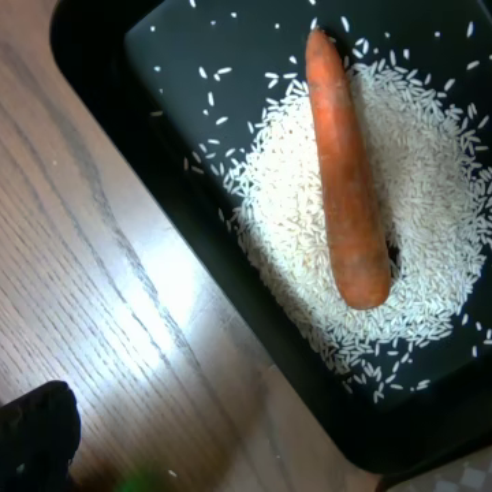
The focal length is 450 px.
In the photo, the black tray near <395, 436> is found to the right of the gripper.
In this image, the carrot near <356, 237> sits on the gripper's right.
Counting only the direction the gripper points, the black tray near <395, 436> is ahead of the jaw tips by 4 inches.
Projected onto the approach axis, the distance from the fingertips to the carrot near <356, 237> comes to 5 inches.
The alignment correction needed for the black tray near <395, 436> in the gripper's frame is 2 inches right and 5 inches down.
